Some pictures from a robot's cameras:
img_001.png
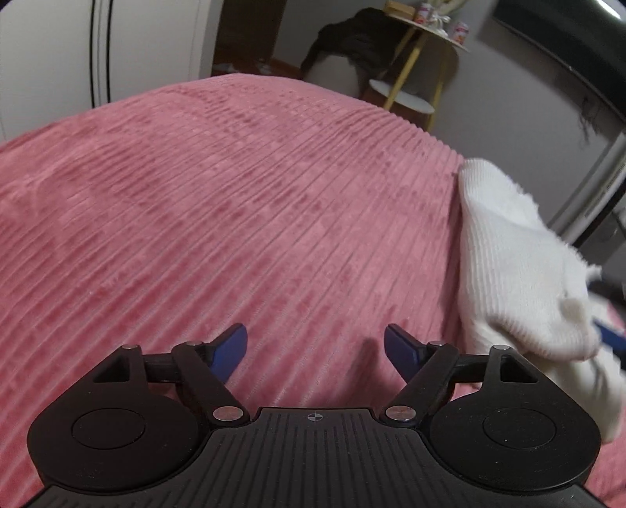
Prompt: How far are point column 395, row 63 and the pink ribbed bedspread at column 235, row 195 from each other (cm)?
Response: 159.1cm.

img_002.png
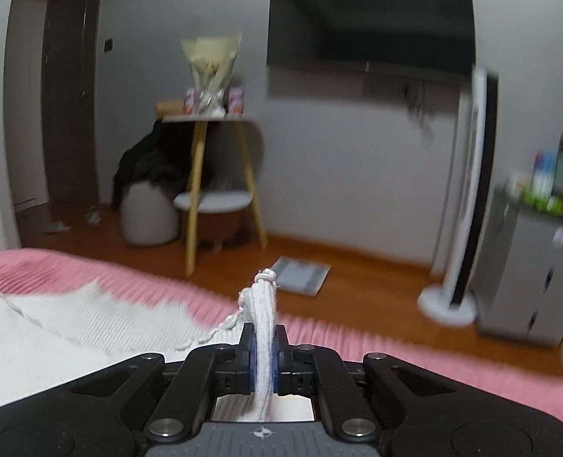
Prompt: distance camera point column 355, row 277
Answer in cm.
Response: 147.0cm.

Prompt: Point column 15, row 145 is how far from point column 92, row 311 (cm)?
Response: 297.6cm.

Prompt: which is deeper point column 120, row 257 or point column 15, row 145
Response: Point column 15, row 145.

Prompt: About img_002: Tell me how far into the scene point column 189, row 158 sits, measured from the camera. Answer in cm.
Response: 159.9cm.

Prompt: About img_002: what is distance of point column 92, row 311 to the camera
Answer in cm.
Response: 27.7cm.

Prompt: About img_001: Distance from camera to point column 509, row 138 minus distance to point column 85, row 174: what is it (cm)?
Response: 107.6cm.

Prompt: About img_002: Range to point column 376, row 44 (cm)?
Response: 120.4cm.

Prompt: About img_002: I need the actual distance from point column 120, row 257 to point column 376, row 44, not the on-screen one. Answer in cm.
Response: 160.5cm.

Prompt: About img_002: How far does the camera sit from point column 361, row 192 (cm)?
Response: 153.3cm.

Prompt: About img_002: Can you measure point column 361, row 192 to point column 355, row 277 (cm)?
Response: 40.4cm.

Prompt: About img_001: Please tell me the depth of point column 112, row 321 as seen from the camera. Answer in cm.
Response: 13.1cm.

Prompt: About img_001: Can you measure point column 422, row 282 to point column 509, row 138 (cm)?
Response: 159.8cm.

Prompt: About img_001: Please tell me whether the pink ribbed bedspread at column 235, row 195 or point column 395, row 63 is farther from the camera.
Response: Point column 395, row 63.

